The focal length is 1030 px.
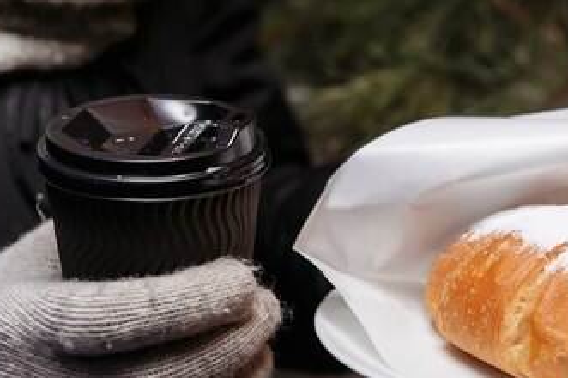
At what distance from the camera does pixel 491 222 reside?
1.99 ft

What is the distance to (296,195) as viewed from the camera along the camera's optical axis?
30.4 inches

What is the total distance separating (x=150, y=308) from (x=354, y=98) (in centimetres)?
48

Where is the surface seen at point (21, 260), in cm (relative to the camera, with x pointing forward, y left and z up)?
(57, 14, -4)

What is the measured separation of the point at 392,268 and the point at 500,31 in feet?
1.42

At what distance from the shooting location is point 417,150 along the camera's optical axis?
630 mm

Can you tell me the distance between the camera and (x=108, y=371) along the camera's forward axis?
51 centimetres

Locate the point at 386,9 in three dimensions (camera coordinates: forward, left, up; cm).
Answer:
(106, -11, 19)

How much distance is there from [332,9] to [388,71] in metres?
0.20

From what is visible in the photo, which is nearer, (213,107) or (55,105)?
(213,107)

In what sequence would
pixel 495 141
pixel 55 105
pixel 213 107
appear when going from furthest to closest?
pixel 55 105
pixel 495 141
pixel 213 107

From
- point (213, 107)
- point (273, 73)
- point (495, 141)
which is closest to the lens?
point (213, 107)

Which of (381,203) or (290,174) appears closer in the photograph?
(381,203)

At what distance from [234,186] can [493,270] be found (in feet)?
0.57

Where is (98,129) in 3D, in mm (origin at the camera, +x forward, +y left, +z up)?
(492, 86, 28)

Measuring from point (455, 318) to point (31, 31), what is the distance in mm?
383

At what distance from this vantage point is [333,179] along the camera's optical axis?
0.65 metres

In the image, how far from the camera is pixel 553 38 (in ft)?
3.26

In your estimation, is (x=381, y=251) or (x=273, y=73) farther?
(x=273, y=73)

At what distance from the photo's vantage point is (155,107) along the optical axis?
0.52 m

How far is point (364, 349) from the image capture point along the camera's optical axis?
58cm

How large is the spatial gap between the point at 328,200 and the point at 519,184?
0.12m

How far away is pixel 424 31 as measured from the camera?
1006 mm
